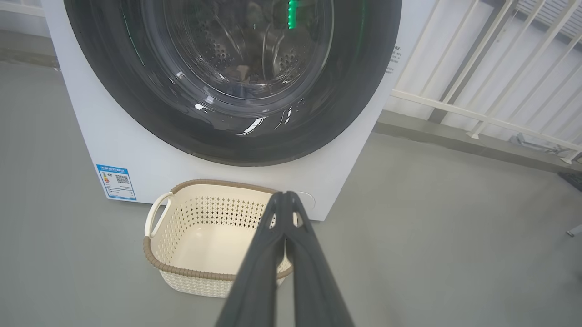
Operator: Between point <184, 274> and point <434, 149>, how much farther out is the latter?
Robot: around 92 centimeters
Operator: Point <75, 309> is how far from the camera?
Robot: around 38 centimeters
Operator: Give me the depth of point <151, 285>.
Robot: around 44 centimeters
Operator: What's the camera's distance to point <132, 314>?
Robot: around 39 centimeters
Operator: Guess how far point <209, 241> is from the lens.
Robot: around 54 centimeters
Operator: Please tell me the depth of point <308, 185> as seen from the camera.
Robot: around 55 centimeters
